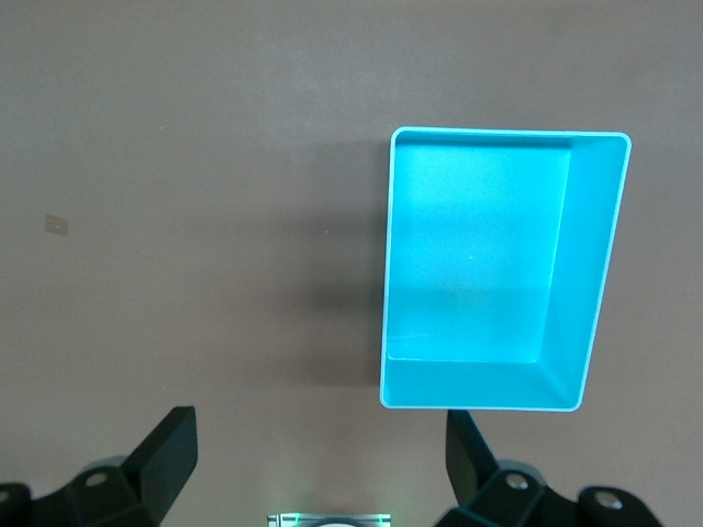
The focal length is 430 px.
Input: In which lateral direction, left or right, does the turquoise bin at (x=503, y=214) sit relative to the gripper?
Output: right
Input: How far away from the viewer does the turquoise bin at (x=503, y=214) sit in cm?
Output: 54.2 cm
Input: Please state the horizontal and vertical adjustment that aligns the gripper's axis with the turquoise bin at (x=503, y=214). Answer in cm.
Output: right 20.5 cm, then up 8.0 cm
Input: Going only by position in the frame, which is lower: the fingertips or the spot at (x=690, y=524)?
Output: the spot at (x=690, y=524)
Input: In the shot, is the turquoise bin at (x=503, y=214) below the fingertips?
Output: no
